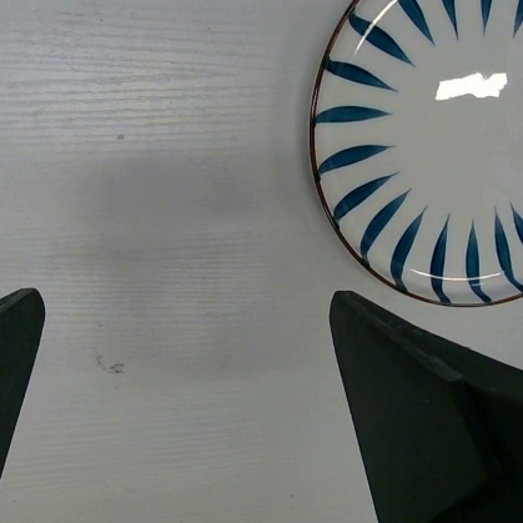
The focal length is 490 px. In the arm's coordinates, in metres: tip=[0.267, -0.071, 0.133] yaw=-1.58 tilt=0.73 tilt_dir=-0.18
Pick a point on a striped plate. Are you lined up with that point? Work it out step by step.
Striped plate: pixel (461, 139)
Where the gripper would land if lowered straight down: (163, 239)
Offset right in the picture: about 0.164 m
Offset up in the picture: about 0.056 m
Picture right, in the arm's axes = (cos(yaw), sin(yaw)) = (cos(-1.58), sin(-1.58)) = (-0.009, -1.000)
Picture up, in the arm's axes = (-sin(yaw), cos(yaw)) = (1.000, -0.009)
Move = offset right * picture right + offset up * picture up = 0.164 * (-0.009, -1.000) + 0.056 * (1.000, -0.009) = (0.055, -0.165) m
New position = tip + move = (0.267, -0.071) + (0.055, -0.165) = (0.322, -0.236) m
Length of the move = sqrt(0.055^2 + (-0.165)^2) = 0.174 m
Lined up (within 0.02 m)? 0.174 >= 0.02, so no
